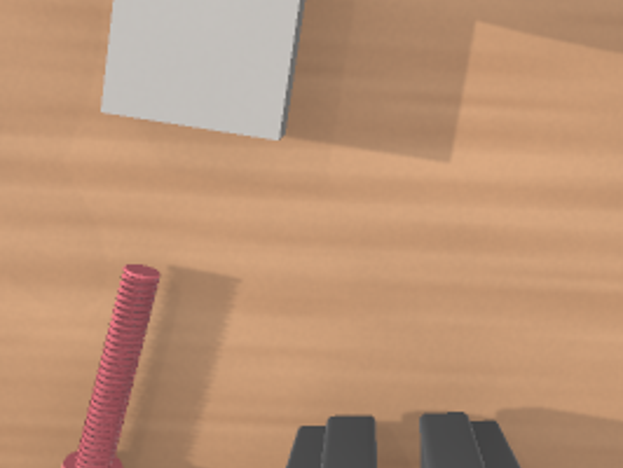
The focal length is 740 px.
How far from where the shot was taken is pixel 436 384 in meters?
0.105

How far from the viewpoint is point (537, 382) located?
10.4 centimetres

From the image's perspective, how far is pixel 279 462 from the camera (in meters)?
0.108

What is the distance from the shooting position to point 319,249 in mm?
101

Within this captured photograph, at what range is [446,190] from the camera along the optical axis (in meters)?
0.099

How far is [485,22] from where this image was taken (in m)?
0.094
